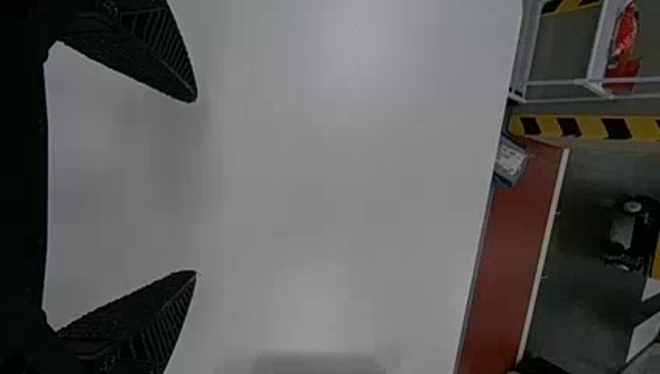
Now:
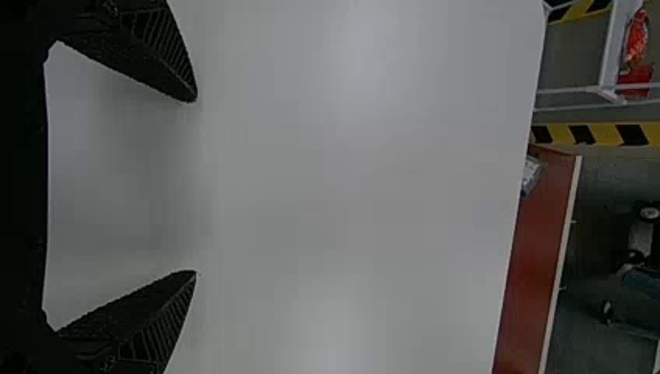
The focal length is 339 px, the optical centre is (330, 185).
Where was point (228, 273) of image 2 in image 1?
[199, 234]
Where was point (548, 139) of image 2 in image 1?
[537, 130]
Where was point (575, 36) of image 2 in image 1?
[567, 29]
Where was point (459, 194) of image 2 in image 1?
[432, 171]
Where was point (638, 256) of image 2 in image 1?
[619, 248]
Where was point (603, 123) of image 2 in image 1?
[589, 116]
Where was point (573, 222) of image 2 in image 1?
[558, 213]
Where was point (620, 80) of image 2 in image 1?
[608, 73]
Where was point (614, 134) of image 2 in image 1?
[599, 128]
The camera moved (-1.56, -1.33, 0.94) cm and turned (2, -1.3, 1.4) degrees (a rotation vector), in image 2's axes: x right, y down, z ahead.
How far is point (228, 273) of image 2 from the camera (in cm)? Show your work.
Match in image 1: (199, 234)
Lens distortion: small
Corrected for the turn = (199, 234) rotated by (-2, 1.3, -1.4) degrees = (208, 249)
Parallax in y = 249 - 273 = -24 px
Pixels from centre = 249 - 185 = 64 px
Depth = (focal length * move down - pixels from centre * move ahead) / parallax = (339 * (-1.33) - 64 * 0.94) / (-24) = (-450.87 - 60.16) / (-24) = -511.03 / (-24) = 21.3 cm
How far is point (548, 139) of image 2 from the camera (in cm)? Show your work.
Match in image 1: (537, 130)
Lens distortion: small
Corrected for the turn = (537, 130) rotated by (-2, 1.3, -1.4) degrees = (545, 136)
Parallax in x = 545 - 548 = -3 px, too small to triangulate
Depth ~ 180.7 cm
